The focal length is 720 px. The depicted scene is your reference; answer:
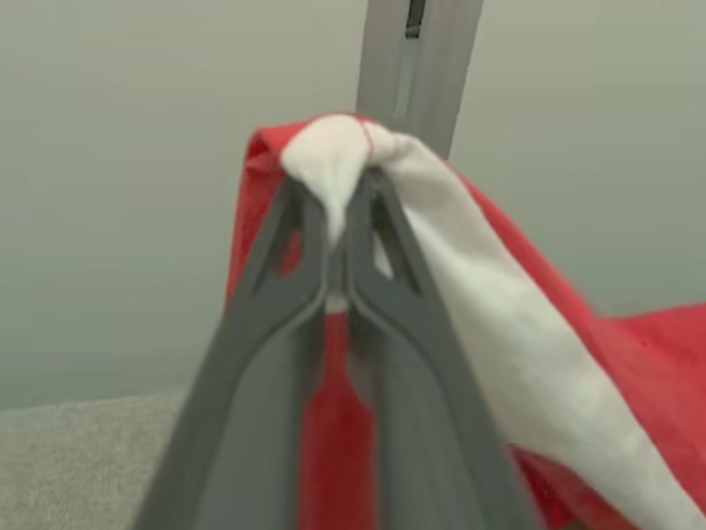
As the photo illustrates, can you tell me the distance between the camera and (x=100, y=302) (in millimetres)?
560

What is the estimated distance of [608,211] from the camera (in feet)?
2.042

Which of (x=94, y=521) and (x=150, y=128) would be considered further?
(x=150, y=128)

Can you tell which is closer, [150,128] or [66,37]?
[66,37]

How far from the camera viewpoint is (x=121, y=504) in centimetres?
23.7

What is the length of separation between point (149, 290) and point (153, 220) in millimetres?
66

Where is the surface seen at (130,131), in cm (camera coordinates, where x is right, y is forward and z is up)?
(-15.3, 48.1, 9.2)

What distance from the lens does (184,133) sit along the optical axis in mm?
492

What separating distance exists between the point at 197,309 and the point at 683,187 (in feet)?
1.391

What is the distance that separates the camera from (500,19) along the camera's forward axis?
0.492 meters

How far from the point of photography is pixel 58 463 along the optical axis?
0.809ft

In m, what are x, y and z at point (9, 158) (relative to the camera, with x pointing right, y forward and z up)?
(-0.232, 0.471, 0.072)

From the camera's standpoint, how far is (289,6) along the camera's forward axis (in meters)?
0.456

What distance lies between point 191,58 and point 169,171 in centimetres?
8.8

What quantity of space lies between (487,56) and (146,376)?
379 millimetres

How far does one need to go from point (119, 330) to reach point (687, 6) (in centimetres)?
50.2

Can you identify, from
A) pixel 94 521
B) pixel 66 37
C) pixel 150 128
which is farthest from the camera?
pixel 150 128

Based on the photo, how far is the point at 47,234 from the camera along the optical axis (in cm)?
51.3

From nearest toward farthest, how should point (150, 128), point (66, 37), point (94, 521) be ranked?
1. point (94, 521)
2. point (66, 37)
3. point (150, 128)

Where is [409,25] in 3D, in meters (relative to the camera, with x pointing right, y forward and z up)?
(0.041, 0.485, 0.168)

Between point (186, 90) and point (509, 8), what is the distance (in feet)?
0.764

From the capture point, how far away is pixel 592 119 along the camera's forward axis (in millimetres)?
561
